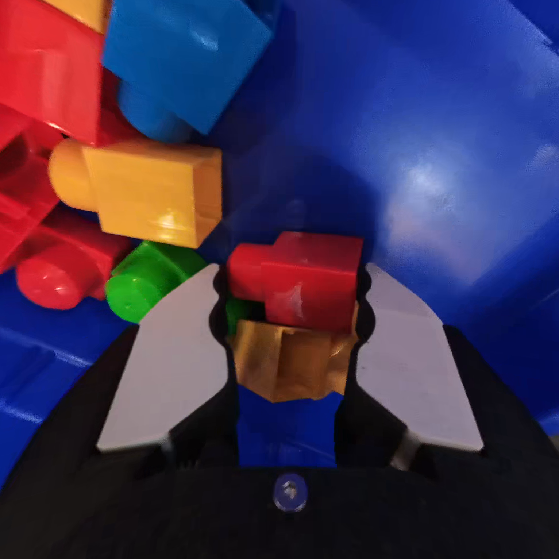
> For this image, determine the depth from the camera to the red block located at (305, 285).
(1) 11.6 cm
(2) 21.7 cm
(1)
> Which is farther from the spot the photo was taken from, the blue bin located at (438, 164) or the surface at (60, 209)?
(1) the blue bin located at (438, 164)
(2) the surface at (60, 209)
(2)
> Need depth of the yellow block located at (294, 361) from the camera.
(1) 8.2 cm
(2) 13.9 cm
(2)
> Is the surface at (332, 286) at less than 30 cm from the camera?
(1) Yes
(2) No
(1)
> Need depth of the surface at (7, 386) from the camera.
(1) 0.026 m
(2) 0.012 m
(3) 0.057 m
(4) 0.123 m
(4)
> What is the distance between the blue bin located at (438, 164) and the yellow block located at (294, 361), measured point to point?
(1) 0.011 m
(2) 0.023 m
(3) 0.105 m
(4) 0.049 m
(3)
